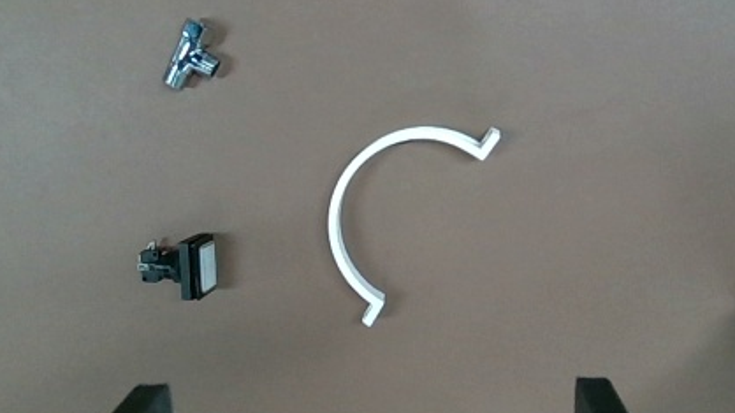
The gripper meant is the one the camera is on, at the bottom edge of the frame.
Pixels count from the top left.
How far away along the pointing direction is the curved white clip from the gripper fingertips? [cm] Round it.
Approximately 41 centimeters
how much do i slide the jaws over and up or down so they're lined up on the curved white clip
[cm] Round it.
Right 1 centimeter and up 3 centimeters
